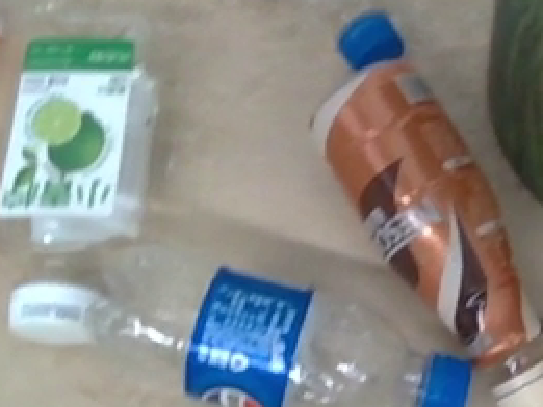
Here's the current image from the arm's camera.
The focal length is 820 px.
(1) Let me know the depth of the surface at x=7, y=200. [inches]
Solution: approx. 14.9 inches
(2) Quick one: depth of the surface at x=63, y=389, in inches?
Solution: approx. 15.1 inches
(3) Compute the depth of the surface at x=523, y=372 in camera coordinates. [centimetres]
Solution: approx. 32.8 centimetres
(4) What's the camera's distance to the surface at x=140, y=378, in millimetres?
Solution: approx. 380 millimetres
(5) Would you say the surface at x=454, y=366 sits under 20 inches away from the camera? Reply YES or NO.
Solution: YES
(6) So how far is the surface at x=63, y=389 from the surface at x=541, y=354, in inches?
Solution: approx. 8.4 inches
